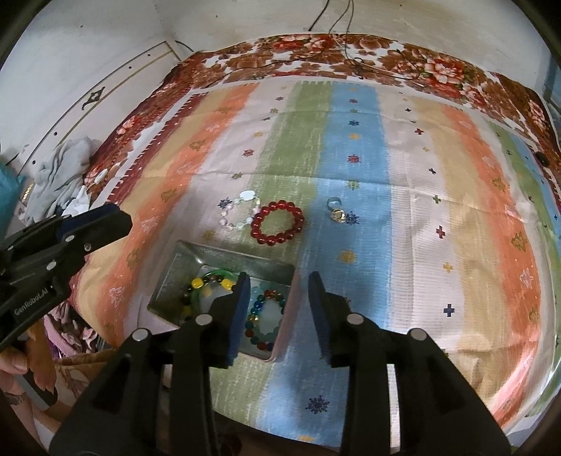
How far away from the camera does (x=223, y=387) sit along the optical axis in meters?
0.19

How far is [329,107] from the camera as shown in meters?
0.44

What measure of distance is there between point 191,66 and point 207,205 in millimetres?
920

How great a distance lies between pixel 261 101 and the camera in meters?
0.49

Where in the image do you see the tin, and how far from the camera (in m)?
(224, 260), 0.236 m

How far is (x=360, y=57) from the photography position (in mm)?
590

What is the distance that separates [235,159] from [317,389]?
1.244ft

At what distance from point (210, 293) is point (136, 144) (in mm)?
562

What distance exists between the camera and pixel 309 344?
8.10 inches

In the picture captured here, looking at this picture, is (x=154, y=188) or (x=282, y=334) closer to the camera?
(x=282, y=334)

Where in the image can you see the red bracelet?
(277, 223)

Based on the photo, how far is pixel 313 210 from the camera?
0.979 feet

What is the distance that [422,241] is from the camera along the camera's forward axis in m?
0.24

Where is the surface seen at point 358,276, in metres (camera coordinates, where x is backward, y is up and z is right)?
(-0.237, -0.058, 0.092)

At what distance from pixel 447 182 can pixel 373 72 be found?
1.701 ft

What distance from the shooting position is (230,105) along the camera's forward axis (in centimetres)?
51.2

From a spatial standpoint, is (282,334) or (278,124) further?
(278,124)

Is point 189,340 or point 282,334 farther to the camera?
point 282,334

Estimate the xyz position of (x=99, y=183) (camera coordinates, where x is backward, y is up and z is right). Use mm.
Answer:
(-436, 122, -511)
